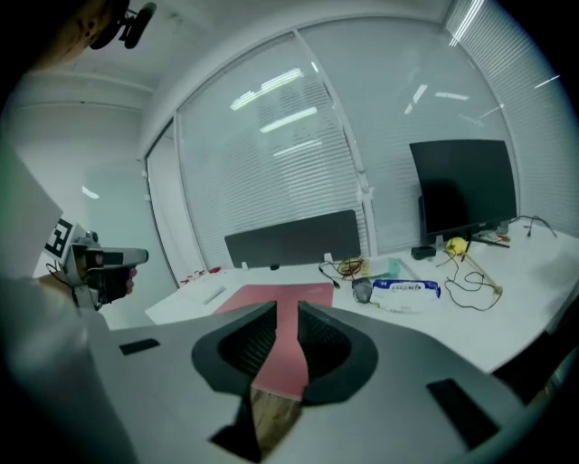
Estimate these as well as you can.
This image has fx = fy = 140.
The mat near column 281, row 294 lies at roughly 20 in from the camera.
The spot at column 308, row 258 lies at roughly 28 in from the camera.
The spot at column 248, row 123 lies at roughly 26 in from the camera.
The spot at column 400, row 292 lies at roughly 11 in from the camera.
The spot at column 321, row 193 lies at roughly 25 in from the camera.
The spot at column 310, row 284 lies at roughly 21 in from the camera.
